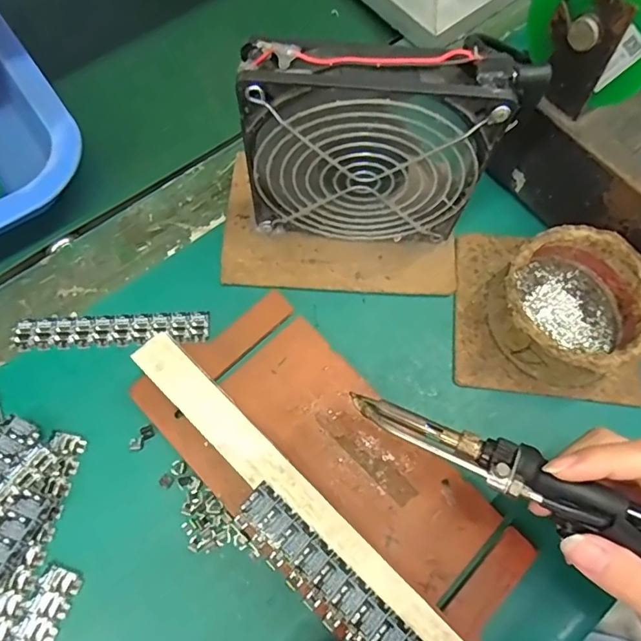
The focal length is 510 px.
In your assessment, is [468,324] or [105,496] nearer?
[105,496]

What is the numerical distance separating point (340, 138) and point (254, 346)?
0.124m

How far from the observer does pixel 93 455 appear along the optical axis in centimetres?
27.2

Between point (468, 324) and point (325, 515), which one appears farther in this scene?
point (468, 324)

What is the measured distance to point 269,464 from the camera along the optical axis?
0.779ft

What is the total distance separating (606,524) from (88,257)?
0.307 meters

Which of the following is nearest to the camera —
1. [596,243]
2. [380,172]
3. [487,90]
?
[487,90]

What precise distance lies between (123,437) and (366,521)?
13.7 centimetres

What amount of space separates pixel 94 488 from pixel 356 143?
0.220m

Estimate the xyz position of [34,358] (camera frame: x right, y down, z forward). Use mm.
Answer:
(-163, 22, 290)

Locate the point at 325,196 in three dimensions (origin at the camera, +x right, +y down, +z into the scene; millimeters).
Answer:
(3, -68, 279)

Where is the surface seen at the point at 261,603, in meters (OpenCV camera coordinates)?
(-0.029, 0.138, 0.249)

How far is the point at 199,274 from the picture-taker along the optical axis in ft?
1.027

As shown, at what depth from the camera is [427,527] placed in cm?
26.1

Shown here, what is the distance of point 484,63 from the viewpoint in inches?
8.37

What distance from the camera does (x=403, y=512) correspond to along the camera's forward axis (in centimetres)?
26.3

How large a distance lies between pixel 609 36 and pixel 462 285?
0.469 ft

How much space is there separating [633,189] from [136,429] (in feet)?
0.966

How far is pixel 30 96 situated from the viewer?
0.321 metres

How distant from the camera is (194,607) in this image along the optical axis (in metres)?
0.249

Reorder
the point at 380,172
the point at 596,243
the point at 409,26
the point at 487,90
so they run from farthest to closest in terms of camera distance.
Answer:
1. the point at 409,26
2. the point at 596,243
3. the point at 380,172
4. the point at 487,90

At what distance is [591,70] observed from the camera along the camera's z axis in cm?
25.3

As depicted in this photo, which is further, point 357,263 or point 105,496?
point 357,263
